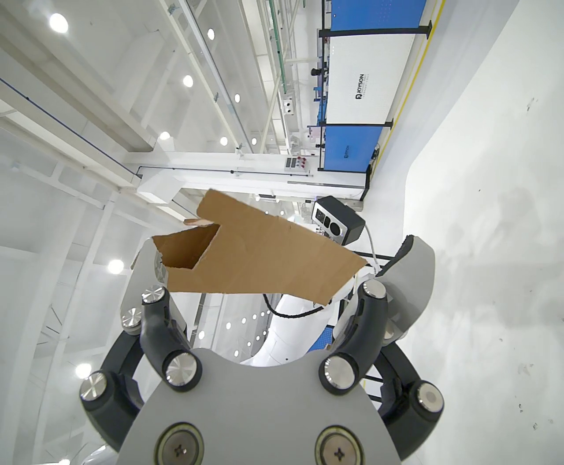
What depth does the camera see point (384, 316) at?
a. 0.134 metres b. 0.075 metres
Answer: b
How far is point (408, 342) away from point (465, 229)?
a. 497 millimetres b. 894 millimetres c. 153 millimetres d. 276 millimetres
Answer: d
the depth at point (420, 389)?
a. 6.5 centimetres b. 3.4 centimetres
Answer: a
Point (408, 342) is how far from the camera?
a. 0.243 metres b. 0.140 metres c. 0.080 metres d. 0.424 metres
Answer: d
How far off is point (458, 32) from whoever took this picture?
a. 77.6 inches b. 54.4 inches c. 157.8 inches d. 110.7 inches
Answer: b
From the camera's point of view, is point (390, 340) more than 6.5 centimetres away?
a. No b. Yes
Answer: b
